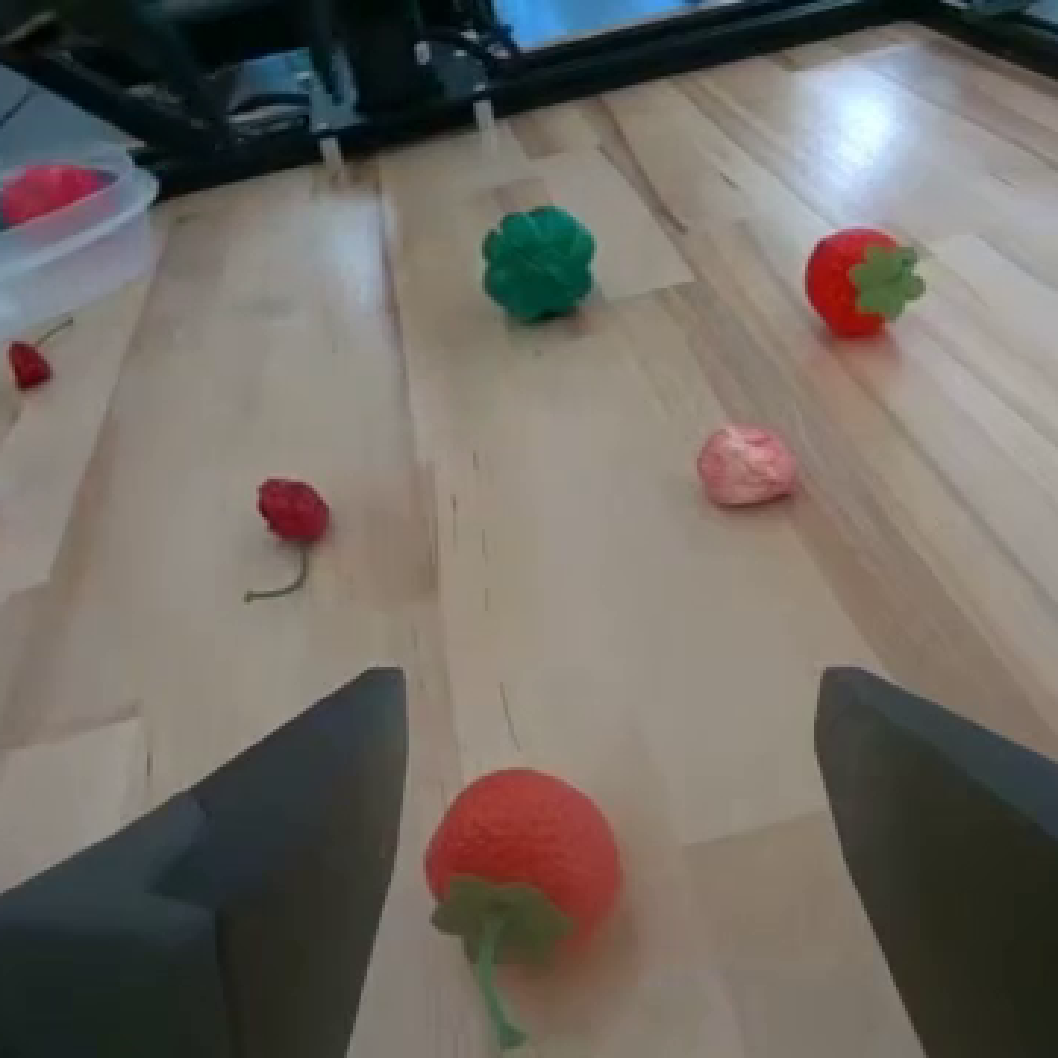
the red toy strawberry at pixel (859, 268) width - 39mm
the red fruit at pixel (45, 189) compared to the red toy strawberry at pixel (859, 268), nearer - The red toy strawberry
